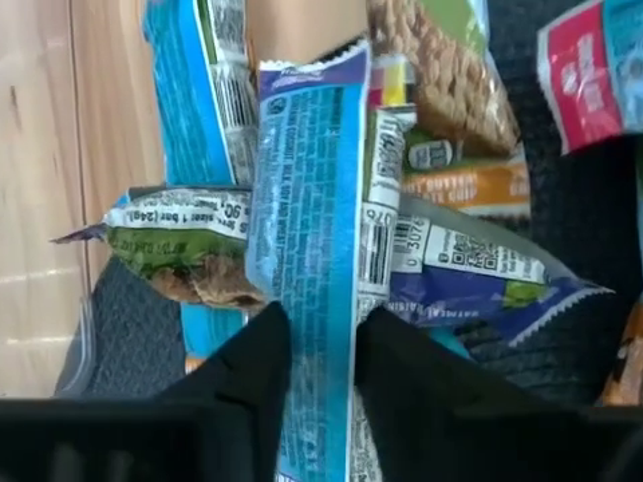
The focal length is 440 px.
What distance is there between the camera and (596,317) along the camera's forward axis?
0.129 m

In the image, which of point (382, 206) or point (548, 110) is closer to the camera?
point (382, 206)

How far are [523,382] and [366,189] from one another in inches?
3.24

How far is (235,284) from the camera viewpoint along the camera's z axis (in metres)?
0.116

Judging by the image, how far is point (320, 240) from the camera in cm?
9.3

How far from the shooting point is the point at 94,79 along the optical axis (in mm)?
153

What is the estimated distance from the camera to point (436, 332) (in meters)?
0.116

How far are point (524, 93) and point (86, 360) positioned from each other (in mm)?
177

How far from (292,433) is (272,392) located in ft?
0.093

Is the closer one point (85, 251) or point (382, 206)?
point (382, 206)

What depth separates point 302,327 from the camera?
0.093m

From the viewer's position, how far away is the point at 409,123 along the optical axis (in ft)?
0.341

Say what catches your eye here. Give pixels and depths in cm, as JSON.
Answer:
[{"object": "bright blue bar", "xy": [314, 201], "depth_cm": 9.5}, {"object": "purple-ended bar", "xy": [469, 273], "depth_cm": 10.8}, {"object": "green bar", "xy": [181, 248], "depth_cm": 11.5}]

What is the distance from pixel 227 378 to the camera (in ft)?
0.213

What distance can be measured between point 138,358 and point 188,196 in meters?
0.076

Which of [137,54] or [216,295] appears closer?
[216,295]

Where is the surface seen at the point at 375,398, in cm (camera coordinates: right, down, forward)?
(1.1, 3.2, 8.8)

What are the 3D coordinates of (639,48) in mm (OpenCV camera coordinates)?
(72, -44, 105)
